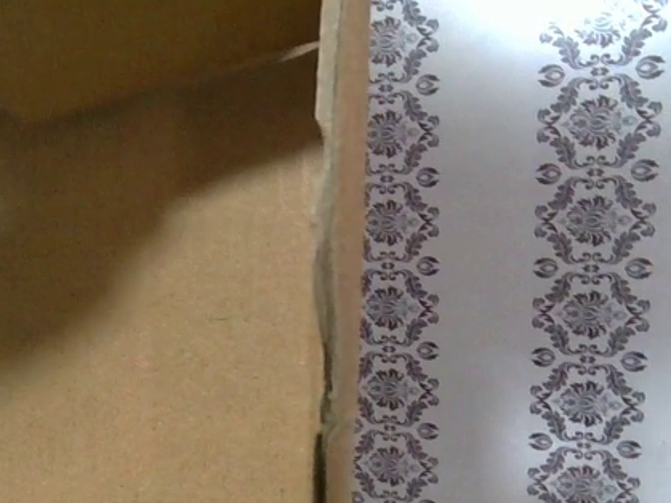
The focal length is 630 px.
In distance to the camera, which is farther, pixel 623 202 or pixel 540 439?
pixel 540 439

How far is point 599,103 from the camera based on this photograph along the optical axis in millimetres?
395

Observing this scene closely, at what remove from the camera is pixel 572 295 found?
0.41m

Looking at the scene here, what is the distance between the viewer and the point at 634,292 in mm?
397

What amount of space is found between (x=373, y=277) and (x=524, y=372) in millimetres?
121

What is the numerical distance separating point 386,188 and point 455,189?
4.7 cm

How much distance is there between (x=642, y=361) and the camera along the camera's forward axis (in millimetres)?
399

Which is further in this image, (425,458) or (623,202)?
(425,458)

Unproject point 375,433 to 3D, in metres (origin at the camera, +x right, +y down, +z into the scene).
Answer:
(0.029, 0.134, 0.454)

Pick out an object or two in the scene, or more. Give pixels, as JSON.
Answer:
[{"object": "upright cardboard panel", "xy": [338, 236]}]

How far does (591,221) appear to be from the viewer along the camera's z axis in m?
0.40

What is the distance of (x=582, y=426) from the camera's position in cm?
41.3

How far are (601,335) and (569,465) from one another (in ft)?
0.30

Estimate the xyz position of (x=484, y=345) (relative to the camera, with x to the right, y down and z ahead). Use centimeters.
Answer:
(10.1, 6.4, 42.8)

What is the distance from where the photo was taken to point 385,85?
1.419 feet

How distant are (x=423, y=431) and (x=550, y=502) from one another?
98 mm

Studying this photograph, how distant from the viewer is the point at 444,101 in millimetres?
423
